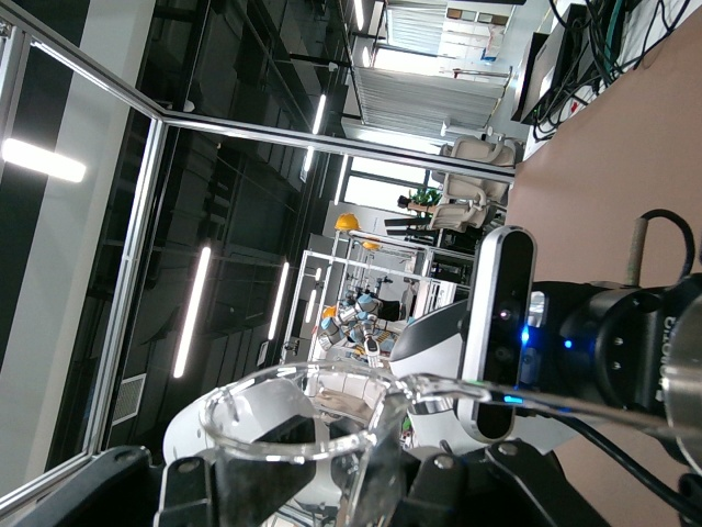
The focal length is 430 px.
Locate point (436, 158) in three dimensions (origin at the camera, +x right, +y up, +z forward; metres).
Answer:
(0.253, 0.327, 1.300)

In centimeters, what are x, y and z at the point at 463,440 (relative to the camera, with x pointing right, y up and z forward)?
(7.5, -11.9, 28.8)

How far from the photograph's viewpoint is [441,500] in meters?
0.090

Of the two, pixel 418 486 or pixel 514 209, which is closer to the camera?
pixel 418 486

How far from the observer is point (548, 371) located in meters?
0.194

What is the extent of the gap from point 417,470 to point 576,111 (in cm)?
95.4

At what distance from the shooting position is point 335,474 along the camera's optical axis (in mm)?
98

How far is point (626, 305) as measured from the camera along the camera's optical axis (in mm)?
169

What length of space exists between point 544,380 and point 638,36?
2.318 feet

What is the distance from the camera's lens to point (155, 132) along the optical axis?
53.51 inches

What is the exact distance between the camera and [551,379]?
0.194m

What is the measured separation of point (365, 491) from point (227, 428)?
43 mm

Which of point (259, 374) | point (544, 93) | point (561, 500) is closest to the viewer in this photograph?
point (561, 500)

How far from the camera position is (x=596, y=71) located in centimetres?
75.2

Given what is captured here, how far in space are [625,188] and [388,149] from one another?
0.828 m

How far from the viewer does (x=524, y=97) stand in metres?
1.148

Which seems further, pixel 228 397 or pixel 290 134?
pixel 290 134

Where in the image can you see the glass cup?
(294, 432)
